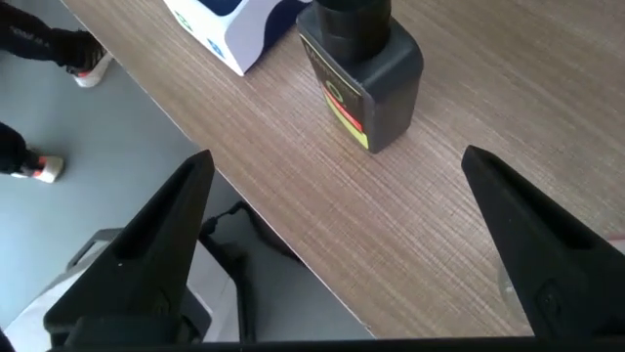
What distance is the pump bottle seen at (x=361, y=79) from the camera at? about 0.151 metres
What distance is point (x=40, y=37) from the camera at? about 1.016 metres
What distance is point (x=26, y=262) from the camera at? about 1.125 metres
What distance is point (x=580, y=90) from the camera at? about 0.220 metres
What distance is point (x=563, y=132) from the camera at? about 0.217 metres
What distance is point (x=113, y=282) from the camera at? about 0.069 metres
